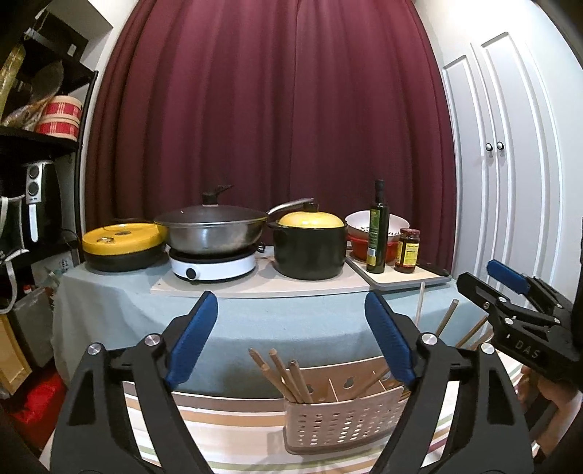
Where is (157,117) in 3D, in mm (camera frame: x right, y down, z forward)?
(-600, -529, 775)

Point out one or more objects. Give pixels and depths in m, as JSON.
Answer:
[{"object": "striped cloth", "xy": [226, 419], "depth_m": 0.269}, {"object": "perforated utensil caddy", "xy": [343, 423], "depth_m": 0.197}]

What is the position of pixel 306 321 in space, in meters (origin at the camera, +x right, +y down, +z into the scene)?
(0.034, 0.187, 0.470)

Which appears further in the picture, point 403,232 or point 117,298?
point 403,232

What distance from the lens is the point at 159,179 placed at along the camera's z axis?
0.824 metres

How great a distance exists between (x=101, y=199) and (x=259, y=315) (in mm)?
907

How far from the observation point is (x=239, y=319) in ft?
1.501

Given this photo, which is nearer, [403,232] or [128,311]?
[128,311]

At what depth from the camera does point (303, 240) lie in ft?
1.906

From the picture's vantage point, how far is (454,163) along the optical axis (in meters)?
0.805

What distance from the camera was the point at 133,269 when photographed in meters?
0.503

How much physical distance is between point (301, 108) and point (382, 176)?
0.470 m

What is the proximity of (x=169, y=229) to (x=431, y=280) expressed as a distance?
708 mm

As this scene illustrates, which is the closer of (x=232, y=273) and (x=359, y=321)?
(x=359, y=321)

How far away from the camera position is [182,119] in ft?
2.610

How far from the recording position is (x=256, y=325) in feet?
1.491

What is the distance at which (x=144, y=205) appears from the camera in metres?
0.864

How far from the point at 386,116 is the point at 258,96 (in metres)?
0.586
